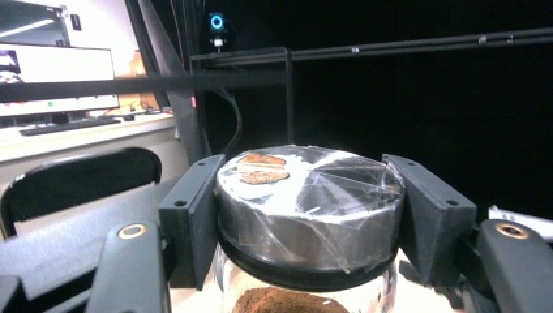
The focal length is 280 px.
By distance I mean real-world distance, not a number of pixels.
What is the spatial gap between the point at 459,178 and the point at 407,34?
1.799 ft

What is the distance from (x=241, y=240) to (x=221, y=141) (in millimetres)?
1495

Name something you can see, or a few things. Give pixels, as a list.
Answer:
- jar lid (307, 201)

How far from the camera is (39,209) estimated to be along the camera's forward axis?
84.8 cm

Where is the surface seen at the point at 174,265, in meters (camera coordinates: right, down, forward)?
(-0.026, 0.028, 0.072)

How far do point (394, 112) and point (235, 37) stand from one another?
867 millimetres

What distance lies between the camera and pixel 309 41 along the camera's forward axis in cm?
124.7

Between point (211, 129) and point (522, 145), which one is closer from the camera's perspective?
point (522, 145)

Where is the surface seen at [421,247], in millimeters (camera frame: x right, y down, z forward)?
(40, 25, 77)

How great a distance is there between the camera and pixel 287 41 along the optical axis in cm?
131.0

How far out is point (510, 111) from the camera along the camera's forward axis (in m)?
0.883

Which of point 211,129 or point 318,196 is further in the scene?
point 211,129

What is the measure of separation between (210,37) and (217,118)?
1.378 feet

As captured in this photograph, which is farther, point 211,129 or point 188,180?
point 211,129

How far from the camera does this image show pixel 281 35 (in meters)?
1.326

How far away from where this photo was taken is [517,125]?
88.2cm

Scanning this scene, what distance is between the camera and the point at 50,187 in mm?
824

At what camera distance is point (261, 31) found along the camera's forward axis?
1387 millimetres
